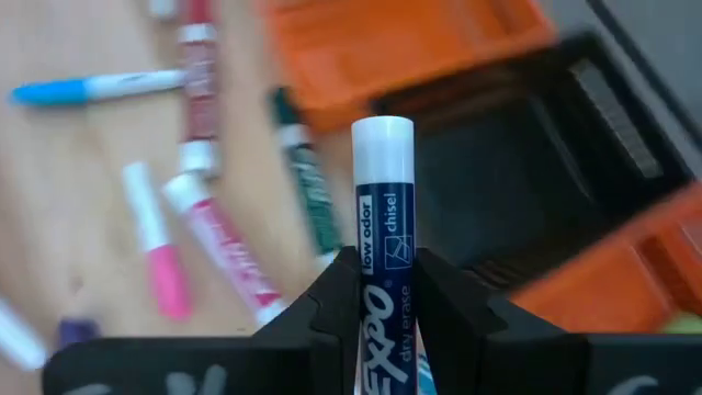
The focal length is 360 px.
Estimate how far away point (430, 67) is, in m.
0.180
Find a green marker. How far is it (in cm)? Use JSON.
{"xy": [315, 198], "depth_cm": 19.4}
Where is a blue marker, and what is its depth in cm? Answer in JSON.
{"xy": [384, 133], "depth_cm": 9.1}
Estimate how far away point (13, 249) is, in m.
0.179
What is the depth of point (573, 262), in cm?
16.7
